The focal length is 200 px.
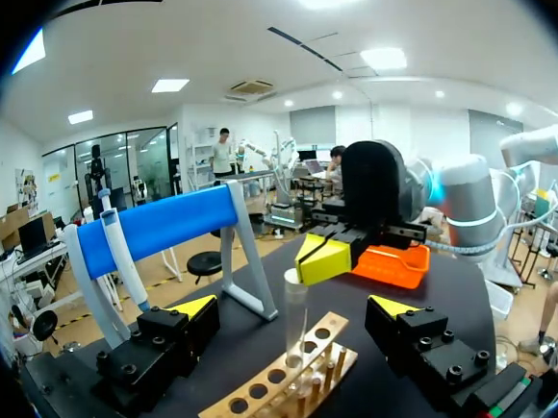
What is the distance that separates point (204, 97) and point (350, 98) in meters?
3.500

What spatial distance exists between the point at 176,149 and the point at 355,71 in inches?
190.71

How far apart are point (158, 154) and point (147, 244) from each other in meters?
5.954

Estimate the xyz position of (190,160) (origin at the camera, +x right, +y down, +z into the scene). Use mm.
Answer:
(-2078, -1156, 4428)

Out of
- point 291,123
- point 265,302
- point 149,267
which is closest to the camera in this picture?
point 265,302

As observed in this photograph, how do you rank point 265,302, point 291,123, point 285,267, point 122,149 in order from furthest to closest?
point 291,123
point 122,149
point 285,267
point 265,302

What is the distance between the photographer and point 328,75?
3.188m

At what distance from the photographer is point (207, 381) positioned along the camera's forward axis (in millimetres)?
224

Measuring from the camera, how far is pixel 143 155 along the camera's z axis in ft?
15.177

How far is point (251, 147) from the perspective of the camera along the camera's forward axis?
280.1cm

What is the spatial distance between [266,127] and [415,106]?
4.245 metres

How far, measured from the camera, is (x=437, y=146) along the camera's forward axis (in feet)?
11.928

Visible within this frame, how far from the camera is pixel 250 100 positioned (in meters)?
4.635

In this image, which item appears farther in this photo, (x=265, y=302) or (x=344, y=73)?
(x=344, y=73)

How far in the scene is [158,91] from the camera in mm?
2884

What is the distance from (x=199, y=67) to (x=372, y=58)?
2.560 metres

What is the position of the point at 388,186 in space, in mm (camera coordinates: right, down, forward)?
(107, -23, 181)

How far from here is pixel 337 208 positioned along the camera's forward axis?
0.723 feet

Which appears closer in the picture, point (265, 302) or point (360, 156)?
point (360, 156)

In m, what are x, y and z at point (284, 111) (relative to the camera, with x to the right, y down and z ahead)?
(0.139, -3.199, 6.183)

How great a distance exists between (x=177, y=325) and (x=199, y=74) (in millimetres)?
3705

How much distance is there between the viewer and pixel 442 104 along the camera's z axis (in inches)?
126.71
